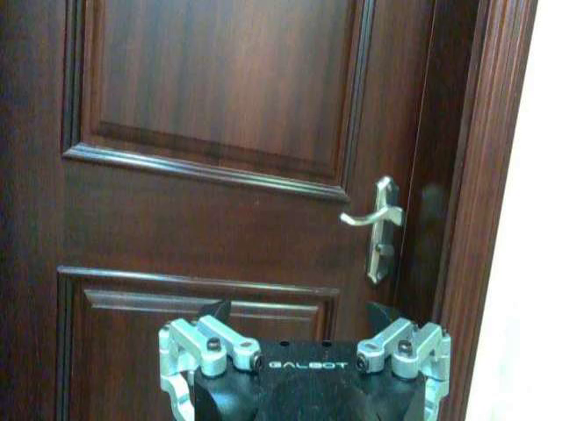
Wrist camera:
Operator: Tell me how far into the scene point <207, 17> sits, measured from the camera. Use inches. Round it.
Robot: 17
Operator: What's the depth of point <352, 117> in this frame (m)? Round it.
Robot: 0.49
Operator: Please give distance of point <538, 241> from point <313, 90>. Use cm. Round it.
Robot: 43
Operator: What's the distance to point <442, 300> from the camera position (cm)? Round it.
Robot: 44
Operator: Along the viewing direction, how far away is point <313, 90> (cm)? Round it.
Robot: 48
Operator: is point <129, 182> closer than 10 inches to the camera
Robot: no
